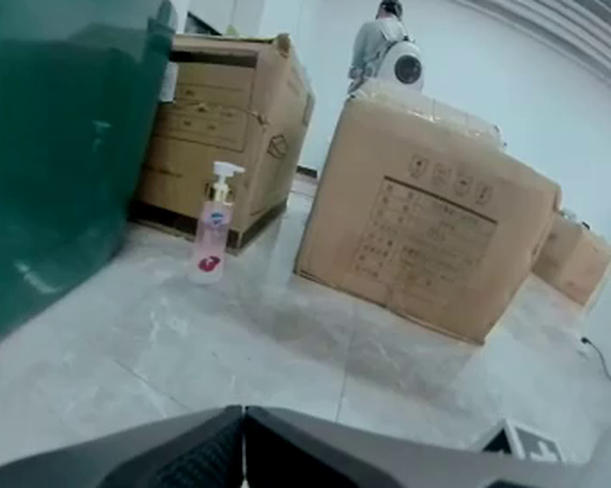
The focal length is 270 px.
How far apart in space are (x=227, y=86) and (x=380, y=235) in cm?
47.0

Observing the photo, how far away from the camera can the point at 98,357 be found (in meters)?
0.274

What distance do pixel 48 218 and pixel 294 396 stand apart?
16.93 inches

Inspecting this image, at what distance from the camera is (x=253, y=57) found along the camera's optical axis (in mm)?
510

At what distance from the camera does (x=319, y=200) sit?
0.619m

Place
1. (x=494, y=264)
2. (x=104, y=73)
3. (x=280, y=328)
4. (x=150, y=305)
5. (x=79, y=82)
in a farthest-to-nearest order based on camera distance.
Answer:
(x=494, y=264) > (x=280, y=328) > (x=150, y=305) > (x=104, y=73) > (x=79, y=82)

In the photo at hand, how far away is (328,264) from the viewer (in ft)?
2.176

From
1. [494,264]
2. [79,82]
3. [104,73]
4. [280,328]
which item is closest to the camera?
[79,82]

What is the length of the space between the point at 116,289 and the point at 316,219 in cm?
45.1

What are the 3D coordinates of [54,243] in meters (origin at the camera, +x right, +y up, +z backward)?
(-0.357, 0.012, -0.285)

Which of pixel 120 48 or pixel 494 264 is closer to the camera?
pixel 120 48

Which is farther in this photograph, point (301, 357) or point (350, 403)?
point (301, 357)

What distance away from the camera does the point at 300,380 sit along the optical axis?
14.87 inches

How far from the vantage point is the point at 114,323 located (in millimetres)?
338

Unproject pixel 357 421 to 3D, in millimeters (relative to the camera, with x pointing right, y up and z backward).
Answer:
(84, -249, -341)

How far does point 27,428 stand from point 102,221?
13.98 inches

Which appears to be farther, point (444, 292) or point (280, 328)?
point (444, 292)

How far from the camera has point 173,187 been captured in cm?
63.4

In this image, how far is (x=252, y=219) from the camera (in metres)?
0.713

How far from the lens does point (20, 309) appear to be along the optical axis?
0.778ft

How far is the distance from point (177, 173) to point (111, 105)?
0.993 feet

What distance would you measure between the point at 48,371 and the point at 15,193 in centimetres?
22.9

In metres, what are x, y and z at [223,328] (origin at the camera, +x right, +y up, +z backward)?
(-0.135, -0.142, -0.421)
